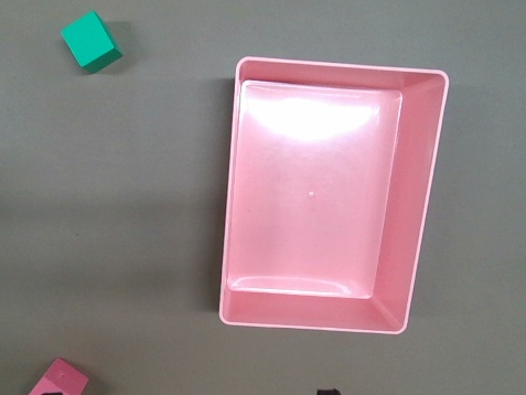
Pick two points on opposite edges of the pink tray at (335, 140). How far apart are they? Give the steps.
Actual size ≈ 25.5 cm
Edge pixels: (229, 190), (427, 203)
Size in the image = √((427 − 229)² + (203 − 190)²) = 198 px
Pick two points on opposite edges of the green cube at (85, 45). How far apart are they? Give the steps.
Actual size ≈ 5.2 cm
Edge pixels: (72, 54), (109, 32)
Size in the image = √((109 − 72)² + (54 − 32)²) = 43 px
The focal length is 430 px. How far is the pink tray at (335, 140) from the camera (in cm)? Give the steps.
Depth = focal length × actual size ÷ size in the image = 430 × 25.5 ÷ 198 = 55.4 cm
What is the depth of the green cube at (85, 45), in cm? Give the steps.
Depth = focal length × actual size ÷ size in the image = 430 × 5.2 ÷ 43 = 52.0 cm
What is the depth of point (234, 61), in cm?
56.3
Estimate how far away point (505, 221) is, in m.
0.610
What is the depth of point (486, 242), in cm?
61.8
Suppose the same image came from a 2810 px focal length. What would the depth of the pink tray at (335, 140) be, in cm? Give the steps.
Depth = focal length × actual size ÷ size in the image = 2810 × 25.5 ÷ 198 = 361.9 cm
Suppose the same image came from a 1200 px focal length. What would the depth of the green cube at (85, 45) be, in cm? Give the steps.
Depth = focal length × actual size ÷ size in the image = 1200 × 5.2 ÷ 43 = 145.1 cm
